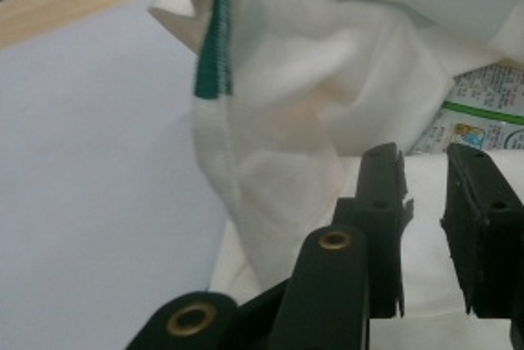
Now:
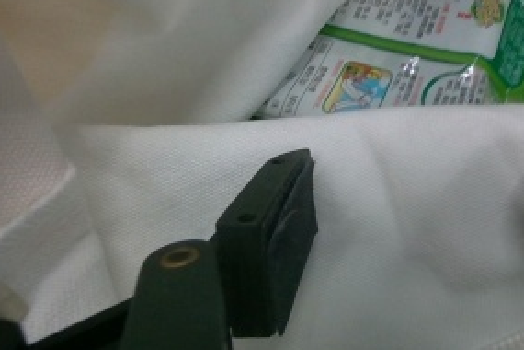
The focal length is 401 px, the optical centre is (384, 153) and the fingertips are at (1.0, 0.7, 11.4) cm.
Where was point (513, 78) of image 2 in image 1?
out of view
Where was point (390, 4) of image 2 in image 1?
[479, 87]
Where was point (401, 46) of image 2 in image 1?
[489, 114]
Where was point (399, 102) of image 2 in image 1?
[491, 148]
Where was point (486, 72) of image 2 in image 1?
out of view
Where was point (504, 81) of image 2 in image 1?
out of view
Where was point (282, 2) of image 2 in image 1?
[420, 89]
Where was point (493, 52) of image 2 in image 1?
out of view
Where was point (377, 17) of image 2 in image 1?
[472, 95]
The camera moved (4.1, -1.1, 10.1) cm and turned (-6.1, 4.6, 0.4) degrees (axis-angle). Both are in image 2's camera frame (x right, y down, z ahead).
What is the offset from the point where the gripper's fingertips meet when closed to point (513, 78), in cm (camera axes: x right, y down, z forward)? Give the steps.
In image 1: out of view, so can't triangulate
Depth ~ 17.0 cm
Right of the camera = (x - centre x) * depth / focal length = (513 - 384) * 17.0 / 401 = 5.5 cm
Down from the camera = (y - centre y) * depth / focal length = (78 - 153) * 17.0 / 401 = -3.2 cm
Offset = (right, down, depth) - fingertips = (5.5, -3.2, 17.0) - (1.0, 0.7, 11.4) = (4.5, -3.9, 5.6) cm
Between the fingers? no
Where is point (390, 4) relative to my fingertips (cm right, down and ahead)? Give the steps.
In image 1: (479, 87)
Lens distortion: small
With the camera's turn undone = (479, 87) rotated by (6.1, -4.6, -0.4) degrees = (447, 43)
Parallax in x = 447 - 390 = 57 px
Pixels from centre = 447 - 384 = 63 px
Depth = (focal length * move right - pixels from centre * move ahead) / parallax = (401 * 4.1 - 63 * 10.1) / 57 = (1644.1 - 636.3) / 57 = 1007.8 / 57 = 17.7 cm
Right of the camera = (x - centre x) * depth / focal length = (390 - 384) * 17.7 / 401 = 0.3 cm
Down from the camera = (y - centre y) * depth / focal length = (4 - 153) * 17.7 / 401 = -6.6 cm
Offset = (right, down, depth) - fingertips = (0.3, -6.6, 17.7) - (1.0, 0.7, 11.4) = (-0.7, -7.3, 6.3) cm
Between the fingers? no
